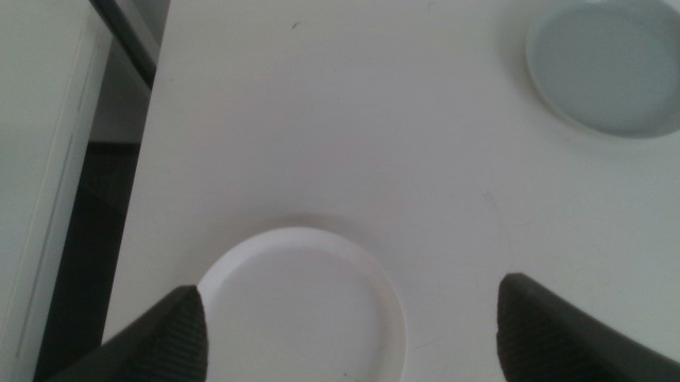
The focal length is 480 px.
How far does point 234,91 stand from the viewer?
19.65 inches

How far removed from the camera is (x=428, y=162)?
18.32 inches

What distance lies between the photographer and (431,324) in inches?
16.04

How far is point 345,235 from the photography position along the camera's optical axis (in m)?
0.440

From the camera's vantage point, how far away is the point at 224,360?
410mm

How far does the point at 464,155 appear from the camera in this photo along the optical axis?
467 millimetres

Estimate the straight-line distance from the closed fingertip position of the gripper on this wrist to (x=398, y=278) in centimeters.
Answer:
31.1

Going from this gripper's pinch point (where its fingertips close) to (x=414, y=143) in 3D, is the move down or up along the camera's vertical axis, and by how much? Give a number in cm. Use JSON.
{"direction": "up", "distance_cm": 7.8}

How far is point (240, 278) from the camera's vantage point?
1.423ft

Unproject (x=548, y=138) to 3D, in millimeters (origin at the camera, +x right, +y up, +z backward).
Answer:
(205, 52, -473)

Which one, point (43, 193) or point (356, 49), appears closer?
point (43, 193)

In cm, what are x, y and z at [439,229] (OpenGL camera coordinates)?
(9.1, -3.5, -44.0)

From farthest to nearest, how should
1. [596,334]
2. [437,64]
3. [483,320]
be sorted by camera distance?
[437,64], [483,320], [596,334]

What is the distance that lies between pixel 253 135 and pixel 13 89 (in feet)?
0.829

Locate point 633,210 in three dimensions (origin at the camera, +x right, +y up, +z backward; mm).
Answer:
(268, -18, -440)

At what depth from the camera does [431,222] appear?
17.44 inches

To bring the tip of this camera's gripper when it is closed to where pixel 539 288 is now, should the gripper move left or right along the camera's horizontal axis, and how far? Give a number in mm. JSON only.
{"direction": "right", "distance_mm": 40}

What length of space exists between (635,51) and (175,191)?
1.638ft

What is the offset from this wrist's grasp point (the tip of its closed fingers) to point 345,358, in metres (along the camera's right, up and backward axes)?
(0.001, -0.111, -0.292)

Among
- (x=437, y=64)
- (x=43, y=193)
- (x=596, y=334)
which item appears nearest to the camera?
(x=596, y=334)

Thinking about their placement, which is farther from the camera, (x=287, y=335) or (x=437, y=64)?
(x=437, y=64)

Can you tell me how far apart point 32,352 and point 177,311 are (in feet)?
1.326

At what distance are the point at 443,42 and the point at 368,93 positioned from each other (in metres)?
0.103

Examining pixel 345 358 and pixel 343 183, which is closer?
pixel 345 358

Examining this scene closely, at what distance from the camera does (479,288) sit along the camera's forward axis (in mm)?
419

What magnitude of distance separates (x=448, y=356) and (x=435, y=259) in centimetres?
8.2

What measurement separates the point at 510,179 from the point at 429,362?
7.31 inches
